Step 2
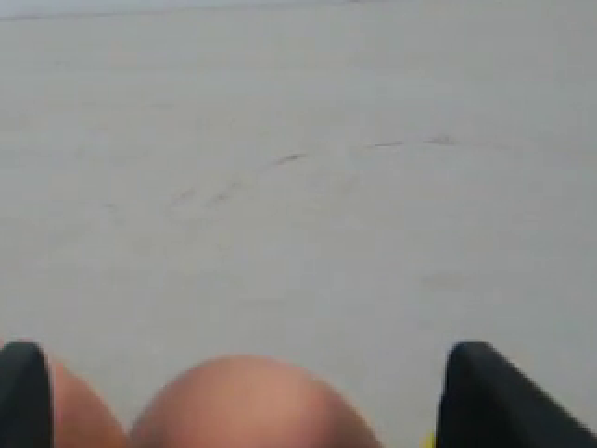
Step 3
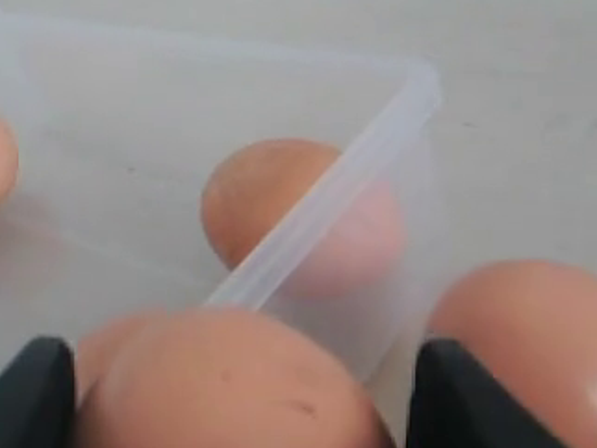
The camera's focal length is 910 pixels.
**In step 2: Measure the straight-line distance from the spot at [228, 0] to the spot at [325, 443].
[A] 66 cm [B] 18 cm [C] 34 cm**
[C]

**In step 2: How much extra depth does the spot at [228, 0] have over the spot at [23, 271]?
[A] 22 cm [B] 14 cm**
[B]

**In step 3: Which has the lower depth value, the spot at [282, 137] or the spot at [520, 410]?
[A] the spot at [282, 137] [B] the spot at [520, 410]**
[B]

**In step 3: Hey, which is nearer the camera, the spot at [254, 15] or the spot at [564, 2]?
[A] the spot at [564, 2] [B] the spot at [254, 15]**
[A]

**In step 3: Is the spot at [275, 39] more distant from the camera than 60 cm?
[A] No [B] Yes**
[A]

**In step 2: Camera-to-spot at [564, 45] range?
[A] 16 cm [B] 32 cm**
[B]

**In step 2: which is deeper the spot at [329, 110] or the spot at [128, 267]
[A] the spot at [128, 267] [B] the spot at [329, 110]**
[B]

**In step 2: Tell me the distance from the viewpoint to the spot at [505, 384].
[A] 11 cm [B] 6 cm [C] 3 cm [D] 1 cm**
[A]

